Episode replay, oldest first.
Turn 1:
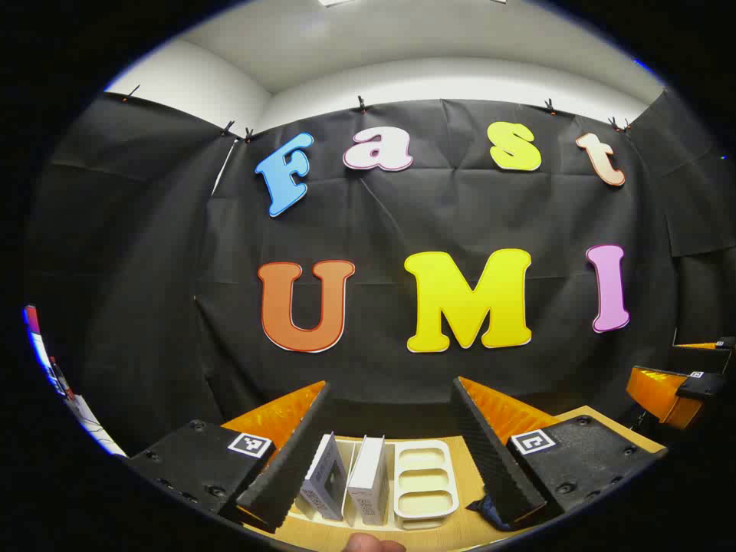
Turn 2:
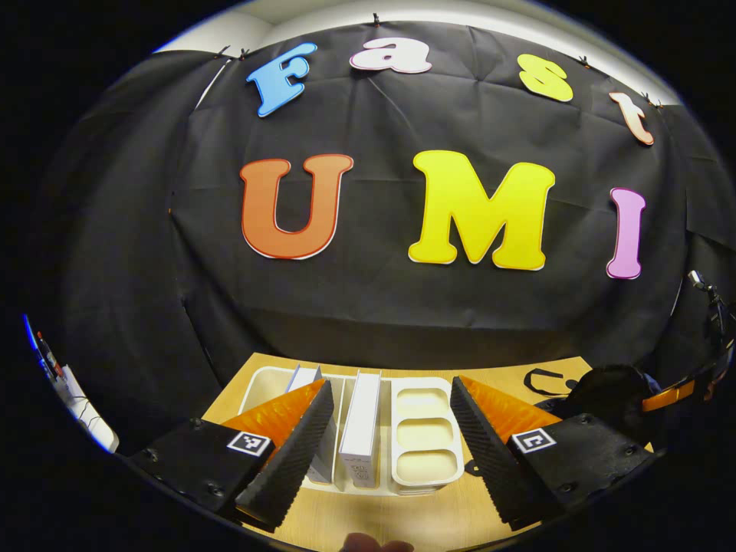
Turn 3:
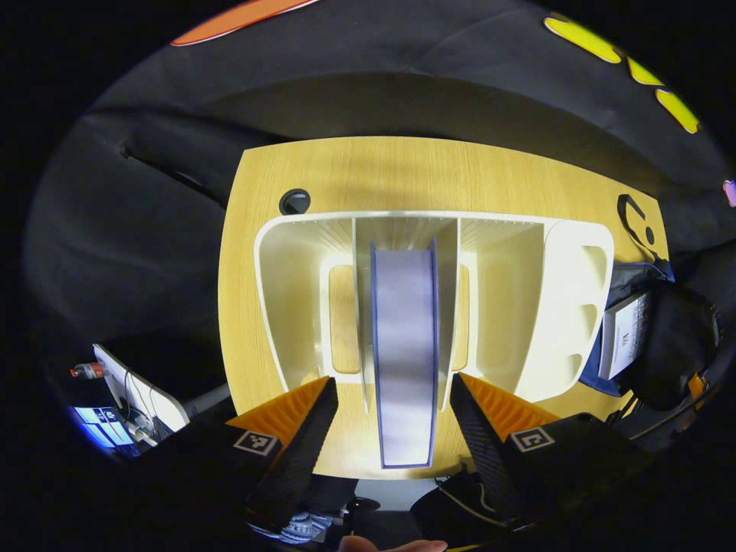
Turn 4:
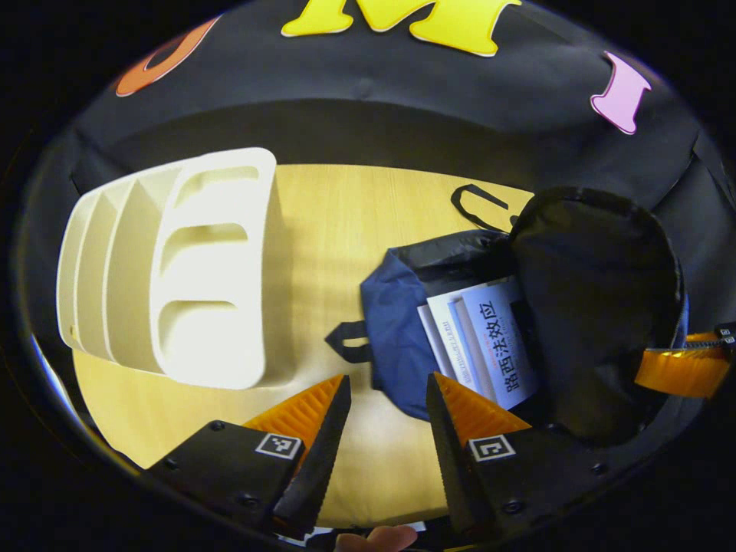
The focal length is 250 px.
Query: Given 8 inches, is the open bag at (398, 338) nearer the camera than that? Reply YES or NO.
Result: NO.
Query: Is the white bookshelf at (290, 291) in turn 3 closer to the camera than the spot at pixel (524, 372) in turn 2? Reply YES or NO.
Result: YES.
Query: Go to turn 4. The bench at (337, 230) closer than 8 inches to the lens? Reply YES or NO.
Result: NO.
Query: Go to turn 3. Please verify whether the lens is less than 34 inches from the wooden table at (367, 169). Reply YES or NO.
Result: YES.
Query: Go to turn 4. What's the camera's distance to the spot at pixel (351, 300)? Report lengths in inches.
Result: 12.9 inches.
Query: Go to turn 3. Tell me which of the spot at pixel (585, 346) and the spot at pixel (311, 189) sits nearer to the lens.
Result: The spot at pixel (585, 346).
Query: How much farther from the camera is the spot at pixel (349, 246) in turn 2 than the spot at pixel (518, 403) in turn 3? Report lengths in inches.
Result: 17.5 inches.
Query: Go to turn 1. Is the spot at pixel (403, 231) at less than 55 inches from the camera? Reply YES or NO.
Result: YES.
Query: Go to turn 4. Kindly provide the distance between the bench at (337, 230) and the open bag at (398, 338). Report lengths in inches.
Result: 8.3 inches.
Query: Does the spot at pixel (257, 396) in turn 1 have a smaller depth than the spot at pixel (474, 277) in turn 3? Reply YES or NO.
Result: NO.
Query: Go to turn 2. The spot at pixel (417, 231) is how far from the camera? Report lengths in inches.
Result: 20.1 inches.
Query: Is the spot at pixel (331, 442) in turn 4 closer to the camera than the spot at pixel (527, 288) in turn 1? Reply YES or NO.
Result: YES.
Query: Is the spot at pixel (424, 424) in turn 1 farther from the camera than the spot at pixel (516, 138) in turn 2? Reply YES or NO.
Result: YES.
